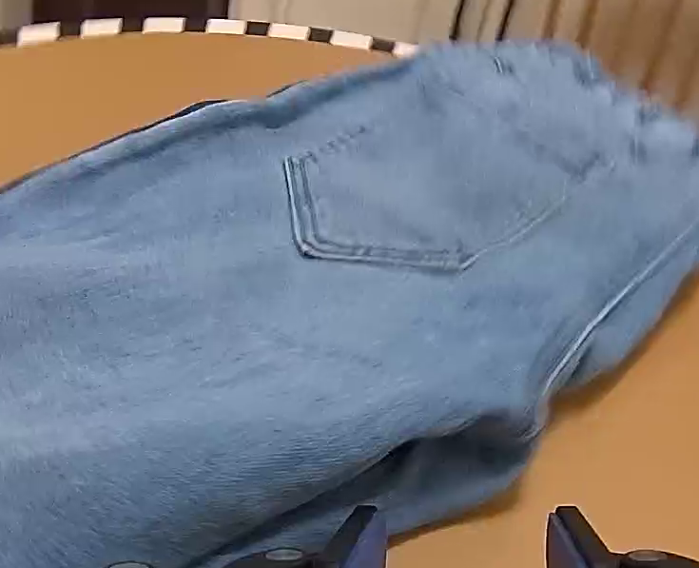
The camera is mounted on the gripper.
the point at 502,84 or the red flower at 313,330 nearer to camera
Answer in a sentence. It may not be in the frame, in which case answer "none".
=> none
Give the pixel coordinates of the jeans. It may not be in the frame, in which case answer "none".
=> 163,347
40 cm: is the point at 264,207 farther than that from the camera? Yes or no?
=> No
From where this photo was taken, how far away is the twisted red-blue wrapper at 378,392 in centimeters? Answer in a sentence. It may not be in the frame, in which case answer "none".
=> none
